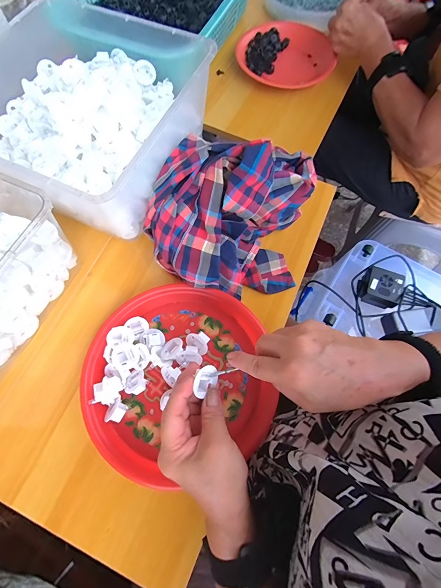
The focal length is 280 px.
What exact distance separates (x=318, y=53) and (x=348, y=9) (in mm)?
107

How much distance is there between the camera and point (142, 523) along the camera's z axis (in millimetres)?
327

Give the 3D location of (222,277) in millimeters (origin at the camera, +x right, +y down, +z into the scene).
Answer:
(2, -23, 401)

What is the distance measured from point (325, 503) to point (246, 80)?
2.111 feet

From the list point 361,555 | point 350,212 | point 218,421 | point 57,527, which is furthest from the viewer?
point 350,212

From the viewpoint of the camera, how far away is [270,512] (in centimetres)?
28.7

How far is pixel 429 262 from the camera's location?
1.02 meters

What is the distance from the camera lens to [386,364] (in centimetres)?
24.3

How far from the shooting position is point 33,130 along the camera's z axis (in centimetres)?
40.1

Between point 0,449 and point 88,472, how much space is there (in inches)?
4.57

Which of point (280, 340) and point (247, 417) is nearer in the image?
point (280, 340)

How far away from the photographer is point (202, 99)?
0.44m

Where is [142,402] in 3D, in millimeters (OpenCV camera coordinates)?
(-100, 139, 363)

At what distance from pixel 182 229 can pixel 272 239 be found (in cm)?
15.0

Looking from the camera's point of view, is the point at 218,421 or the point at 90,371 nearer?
the point at 218,421

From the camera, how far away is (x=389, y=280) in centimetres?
64.9

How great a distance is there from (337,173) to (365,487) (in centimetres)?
64.7

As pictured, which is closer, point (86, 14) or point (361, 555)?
point (361, 555)

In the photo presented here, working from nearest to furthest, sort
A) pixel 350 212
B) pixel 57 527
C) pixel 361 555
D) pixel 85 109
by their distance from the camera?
pixel 361 555 → pixel 57 527 → pixel 85 109 → pixel 350 212

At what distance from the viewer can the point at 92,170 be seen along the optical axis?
0.39 metres

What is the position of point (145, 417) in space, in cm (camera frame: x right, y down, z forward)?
(-9.5, 15.6, 35.8)

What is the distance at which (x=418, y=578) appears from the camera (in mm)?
162

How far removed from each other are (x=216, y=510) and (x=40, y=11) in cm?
70.7
